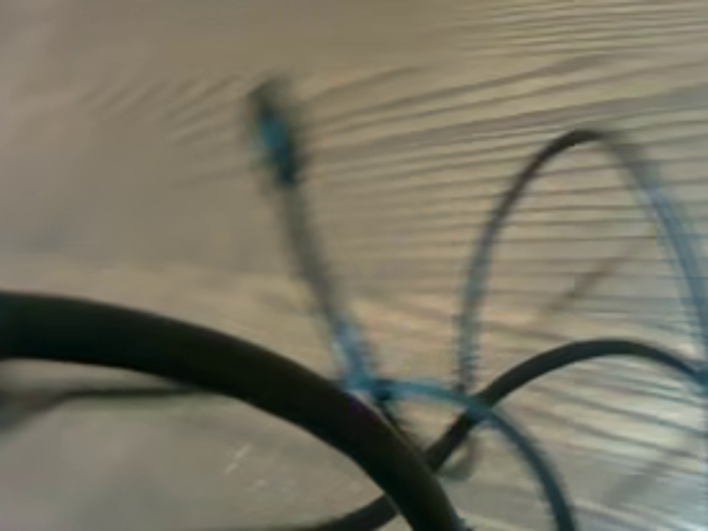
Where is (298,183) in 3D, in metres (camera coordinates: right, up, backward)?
(-0.026, 0.042, -0.443)

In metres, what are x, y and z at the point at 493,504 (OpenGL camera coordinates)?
(0.054, -0.092, -0.316)

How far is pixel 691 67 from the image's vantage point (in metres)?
0.330

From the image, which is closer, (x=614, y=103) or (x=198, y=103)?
(x=614, y=103)

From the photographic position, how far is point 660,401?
290mm

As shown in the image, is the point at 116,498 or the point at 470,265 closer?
the point at 470,265

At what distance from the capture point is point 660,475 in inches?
11.06

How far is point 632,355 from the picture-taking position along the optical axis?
30.3 cm

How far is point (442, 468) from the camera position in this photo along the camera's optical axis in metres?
0.335

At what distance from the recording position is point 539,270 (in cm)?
33.9

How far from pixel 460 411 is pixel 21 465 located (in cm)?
27.9

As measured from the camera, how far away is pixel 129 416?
0.455 metres

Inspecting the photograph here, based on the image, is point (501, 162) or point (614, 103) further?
point (501, 162)

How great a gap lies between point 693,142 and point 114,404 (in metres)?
0.325

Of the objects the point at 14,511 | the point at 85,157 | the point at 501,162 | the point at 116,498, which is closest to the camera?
the point at 501,162

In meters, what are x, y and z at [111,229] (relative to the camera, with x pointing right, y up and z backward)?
(-0.141, 0.021, -0.524)

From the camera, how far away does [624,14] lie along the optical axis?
359mm

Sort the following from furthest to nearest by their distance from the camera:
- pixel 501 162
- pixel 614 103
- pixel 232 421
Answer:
pixel 232 421
pixel 501 162
pixel 614 103

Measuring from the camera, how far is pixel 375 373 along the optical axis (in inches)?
14.60

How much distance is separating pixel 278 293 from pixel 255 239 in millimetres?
39

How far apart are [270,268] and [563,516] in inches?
7.94

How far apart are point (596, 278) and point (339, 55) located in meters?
0.210

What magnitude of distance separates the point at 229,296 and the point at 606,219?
0.668 ft
